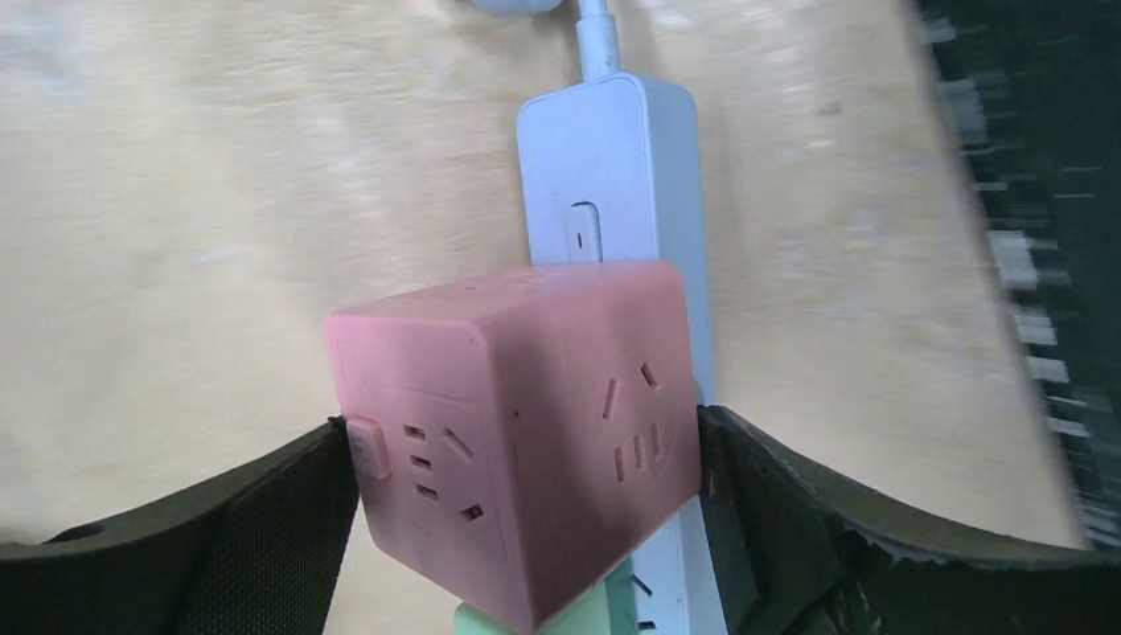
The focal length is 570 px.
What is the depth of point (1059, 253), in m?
0.163
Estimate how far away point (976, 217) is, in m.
0.165
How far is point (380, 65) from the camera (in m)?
0.173
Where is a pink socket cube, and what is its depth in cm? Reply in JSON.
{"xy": [516, 371], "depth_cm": 8.7}
